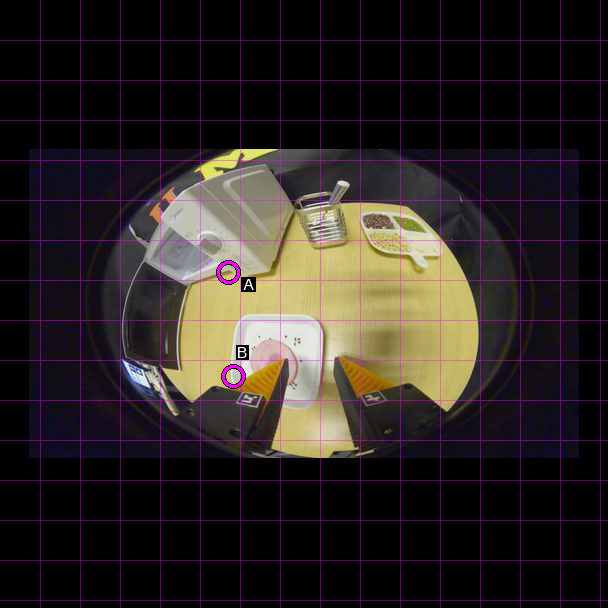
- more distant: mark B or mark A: mark A
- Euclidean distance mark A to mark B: 0.29 metres
